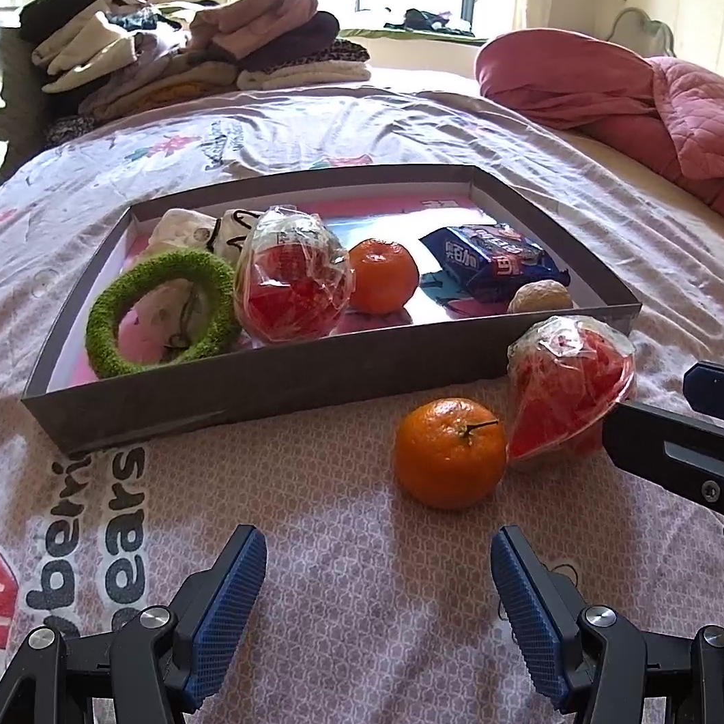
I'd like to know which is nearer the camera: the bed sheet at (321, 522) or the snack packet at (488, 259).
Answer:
The bed sheet.
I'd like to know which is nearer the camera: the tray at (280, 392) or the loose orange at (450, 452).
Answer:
The loose orange.
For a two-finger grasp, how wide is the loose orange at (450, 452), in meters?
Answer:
0.038 m.
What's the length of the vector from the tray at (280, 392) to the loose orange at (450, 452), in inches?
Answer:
2.9 in.
